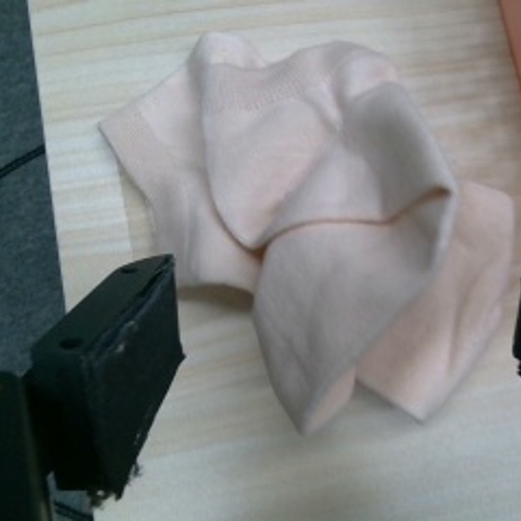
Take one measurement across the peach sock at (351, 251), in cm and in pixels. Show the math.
Real size ~ 15.9 cm
Edge pixels: (188, 59), (460, 380)
Size in the image = sqrt((460 - 188)**2 + (380 - 59)**2) = 421 px
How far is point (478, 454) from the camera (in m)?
0.17
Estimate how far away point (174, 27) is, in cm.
19.0
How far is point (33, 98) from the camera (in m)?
0.84
